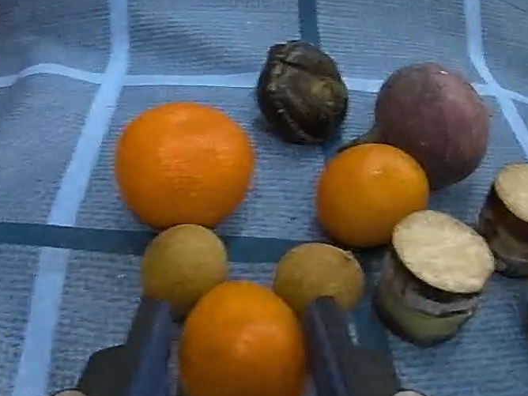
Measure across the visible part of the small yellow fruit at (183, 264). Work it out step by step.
Actual span: about 2.7 cm
Edge pixels: (146, 297), (216, 236)
Span in pixels = sqrt((216 - 146)^2 + (297 - 236)^2) = 93 px
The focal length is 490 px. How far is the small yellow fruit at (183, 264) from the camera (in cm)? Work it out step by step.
Depth = focal length * actual span / span in pixels = 490 * 2.7 / 93 = 14.2 cm
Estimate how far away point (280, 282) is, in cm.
13.6
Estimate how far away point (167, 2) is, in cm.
25.2
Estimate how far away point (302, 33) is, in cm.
25.3
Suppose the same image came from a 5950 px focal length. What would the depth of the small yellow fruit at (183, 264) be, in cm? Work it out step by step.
Depth = focal length * actual span / span in pixels = 5950 * 2.7 / 93 = 172.7 cm
